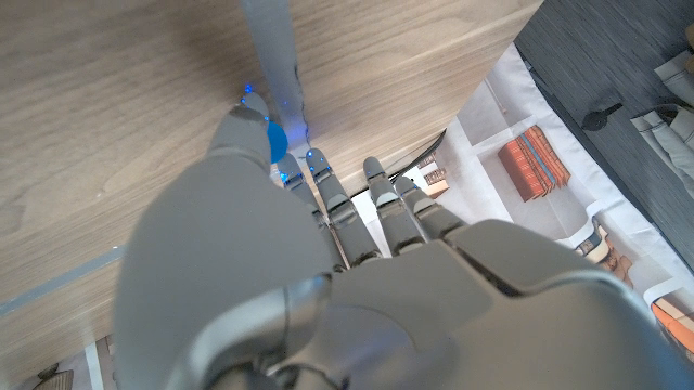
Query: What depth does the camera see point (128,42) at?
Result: 8.5 centimeters
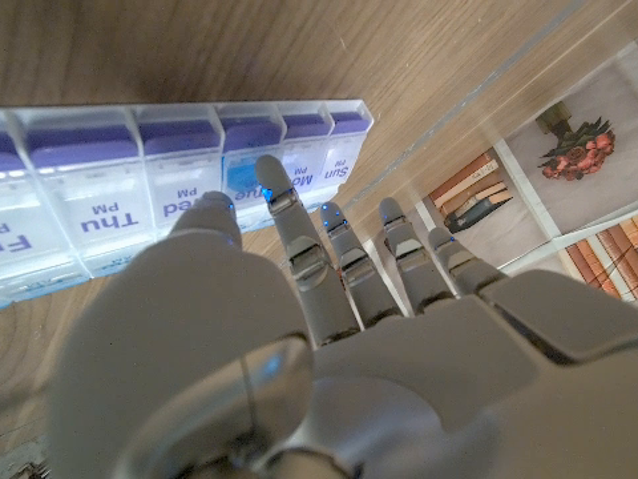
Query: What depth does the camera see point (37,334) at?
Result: 25.9 centimeters
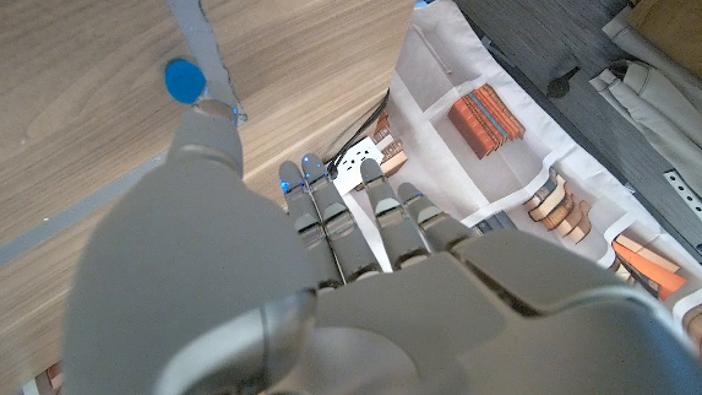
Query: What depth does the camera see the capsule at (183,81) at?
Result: 18.0 centimeters
